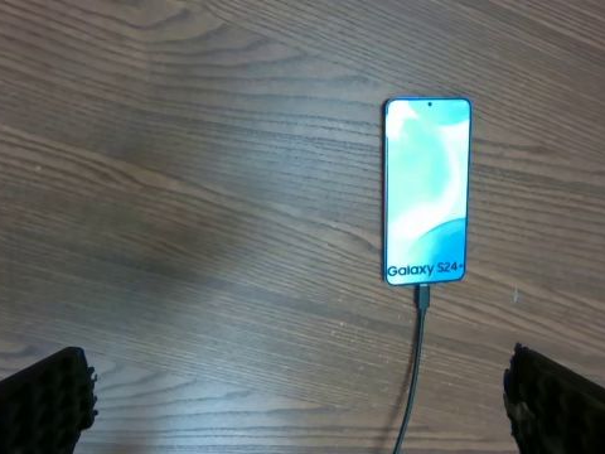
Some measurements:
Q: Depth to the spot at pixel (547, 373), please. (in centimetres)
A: approx. 8.0 centimetres
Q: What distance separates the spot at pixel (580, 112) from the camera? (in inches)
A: approx. 14.8 inches
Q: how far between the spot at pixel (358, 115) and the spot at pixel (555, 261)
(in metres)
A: approx. 0.238 metres
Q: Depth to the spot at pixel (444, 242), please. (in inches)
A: approx. 14.2 inches
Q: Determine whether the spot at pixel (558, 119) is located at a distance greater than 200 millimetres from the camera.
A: yes
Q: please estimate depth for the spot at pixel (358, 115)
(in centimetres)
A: approx. 33.6 centimetres
